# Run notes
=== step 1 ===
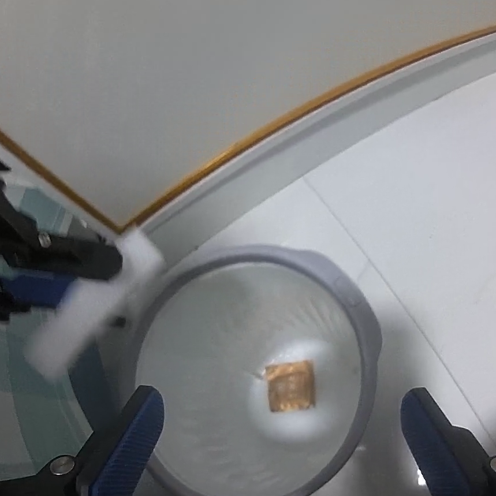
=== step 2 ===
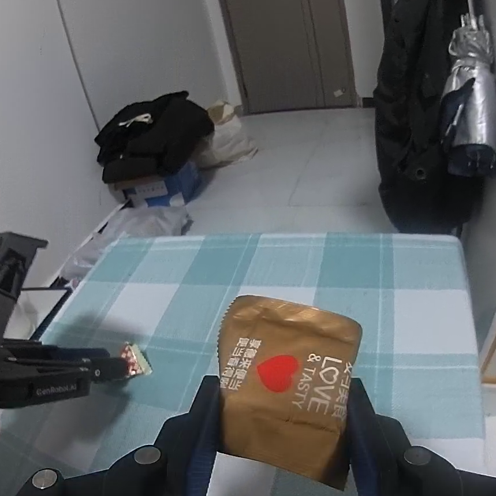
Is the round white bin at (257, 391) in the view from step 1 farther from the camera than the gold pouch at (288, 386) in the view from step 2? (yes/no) Yes
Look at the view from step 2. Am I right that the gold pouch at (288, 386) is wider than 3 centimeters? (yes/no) Yes
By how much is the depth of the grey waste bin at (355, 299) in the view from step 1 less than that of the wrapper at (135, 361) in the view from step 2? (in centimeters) 4.6 centimeters
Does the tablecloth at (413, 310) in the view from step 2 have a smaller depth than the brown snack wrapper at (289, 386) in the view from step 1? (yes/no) Yes
